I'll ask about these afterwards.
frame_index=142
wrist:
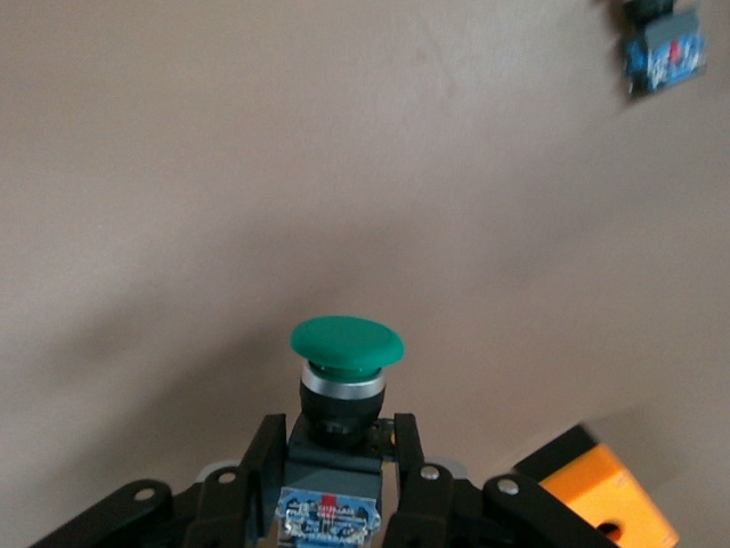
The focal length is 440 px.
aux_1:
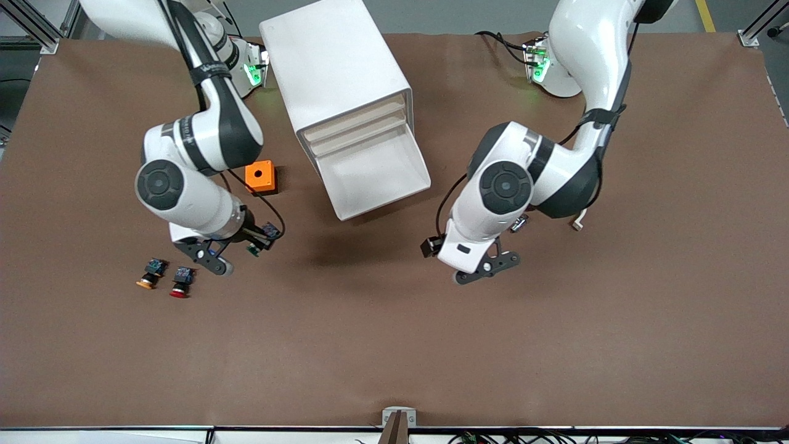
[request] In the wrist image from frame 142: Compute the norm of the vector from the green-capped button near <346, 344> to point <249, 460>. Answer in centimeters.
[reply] 4.4
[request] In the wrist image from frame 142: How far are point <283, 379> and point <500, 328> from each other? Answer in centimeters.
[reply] 17.8
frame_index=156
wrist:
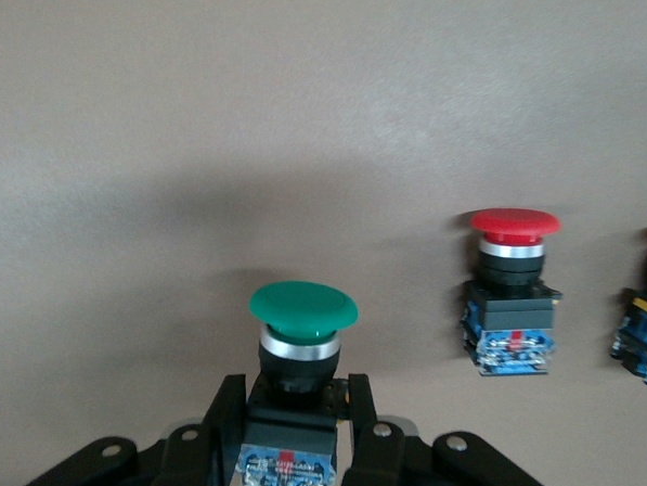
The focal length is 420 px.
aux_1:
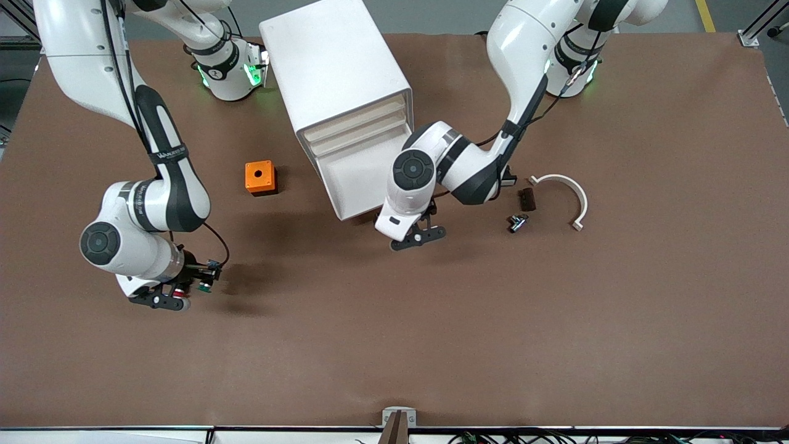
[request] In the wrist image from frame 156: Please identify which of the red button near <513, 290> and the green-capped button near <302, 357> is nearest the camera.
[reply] green-capped button
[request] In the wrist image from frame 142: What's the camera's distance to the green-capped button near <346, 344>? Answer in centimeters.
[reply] 13.9
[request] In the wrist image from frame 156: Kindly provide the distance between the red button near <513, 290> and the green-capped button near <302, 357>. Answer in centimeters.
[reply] 11.2
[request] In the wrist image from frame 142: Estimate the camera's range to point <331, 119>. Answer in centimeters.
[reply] 31.2
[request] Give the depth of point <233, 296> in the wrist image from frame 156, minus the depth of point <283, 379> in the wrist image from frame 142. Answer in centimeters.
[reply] -13.7
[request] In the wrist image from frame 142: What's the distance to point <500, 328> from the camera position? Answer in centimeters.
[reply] 34.7
